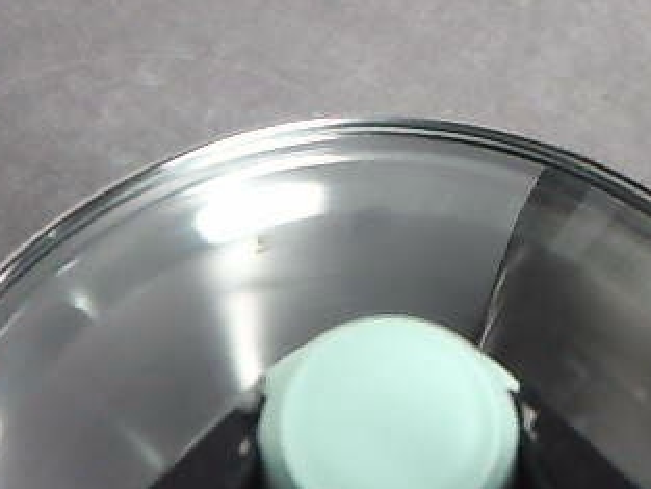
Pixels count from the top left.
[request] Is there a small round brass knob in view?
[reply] nope
[request] Estimate how far from the lens point 223,306 is. Use a full sentence.
[reply] Relative to the camera, point 223,306 sits at a depth of 179 millimetres.
[request] Camera distance of the mint-green knob at 392,440? Use a full sentence.
[reply] The range from the camera to the mint-green knob at 392,440 is 104 millimetres.
